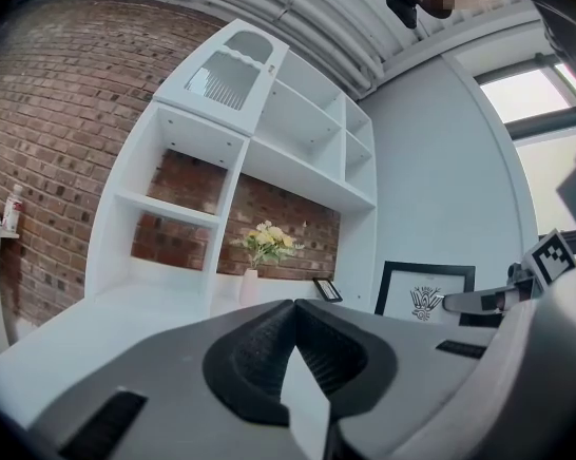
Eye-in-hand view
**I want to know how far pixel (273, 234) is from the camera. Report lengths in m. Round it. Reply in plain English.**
The depth of pixel (273, 234) is 0.56 m.

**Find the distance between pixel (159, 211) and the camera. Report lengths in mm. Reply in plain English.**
From the lens, pixel (159, 211) is about 362 mm away.

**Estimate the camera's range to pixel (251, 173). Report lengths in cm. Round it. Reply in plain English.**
Pixel (251, 173) is at a depth of 63 cm.

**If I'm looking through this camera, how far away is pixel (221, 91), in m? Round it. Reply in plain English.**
The depth of pixel (221, 91) is 0.34 m.

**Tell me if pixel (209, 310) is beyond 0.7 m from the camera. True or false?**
False

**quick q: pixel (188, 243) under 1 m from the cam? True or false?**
True

